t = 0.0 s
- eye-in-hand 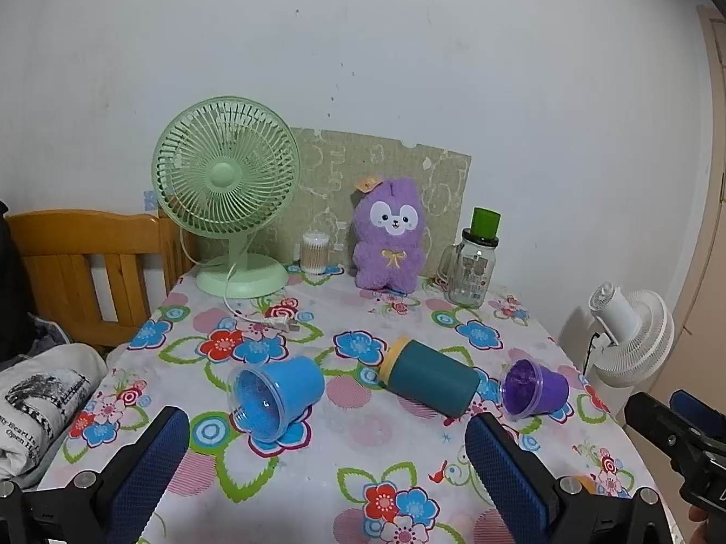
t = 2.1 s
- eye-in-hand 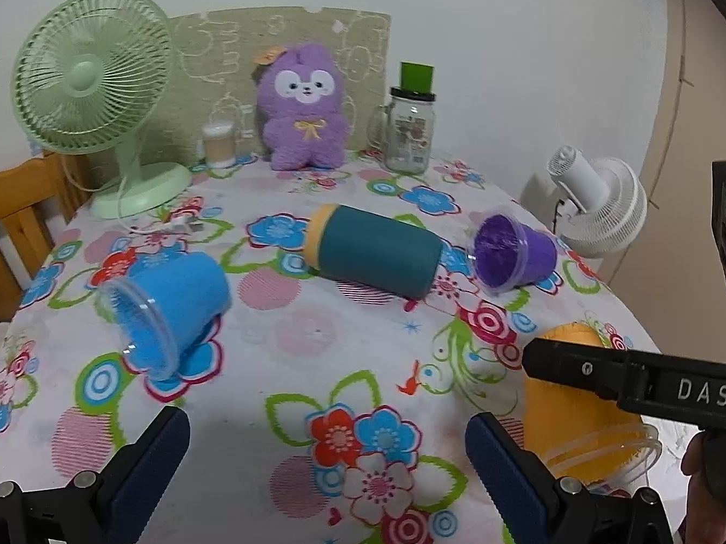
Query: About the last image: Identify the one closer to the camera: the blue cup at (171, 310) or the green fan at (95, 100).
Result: The blue cup sits closer.
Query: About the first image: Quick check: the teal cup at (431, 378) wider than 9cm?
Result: No.
